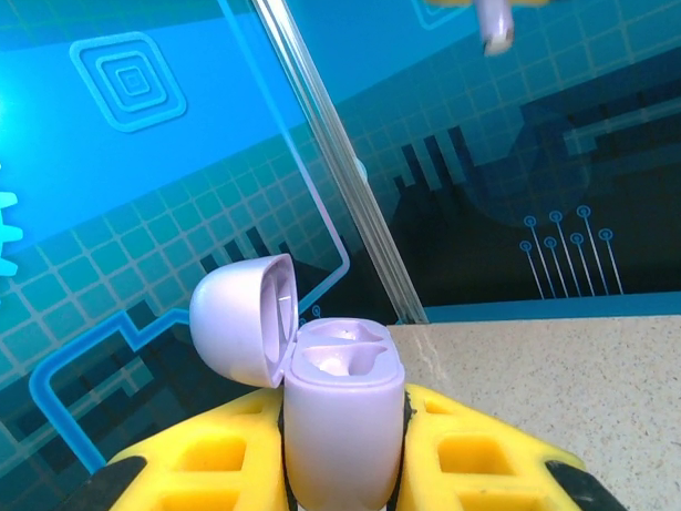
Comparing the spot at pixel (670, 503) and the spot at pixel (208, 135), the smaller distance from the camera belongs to the spot at pixel (670, 503).
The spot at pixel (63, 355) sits 45.1cm from the camera.
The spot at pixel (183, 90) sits 59.1cm from the camera.
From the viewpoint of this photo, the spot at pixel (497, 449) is 6.7cm away.
